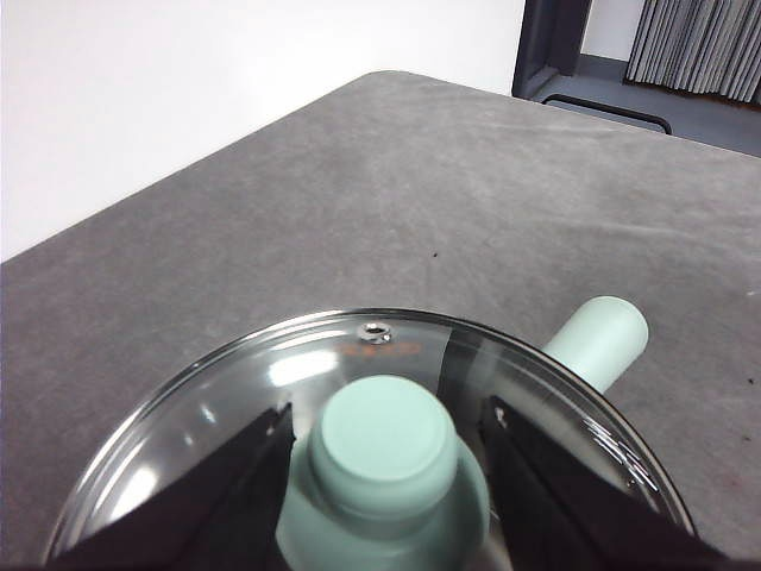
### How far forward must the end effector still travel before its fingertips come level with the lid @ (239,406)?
Approximately 1.9in.

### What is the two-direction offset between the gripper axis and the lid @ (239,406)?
Go 2.0in left and 1.1in down.

